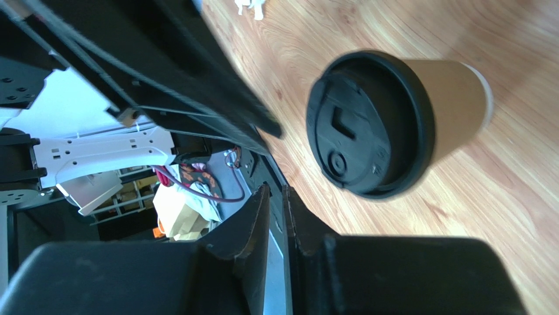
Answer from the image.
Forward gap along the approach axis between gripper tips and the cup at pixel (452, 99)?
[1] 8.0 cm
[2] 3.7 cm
2
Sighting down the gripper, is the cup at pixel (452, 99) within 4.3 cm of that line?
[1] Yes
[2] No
2
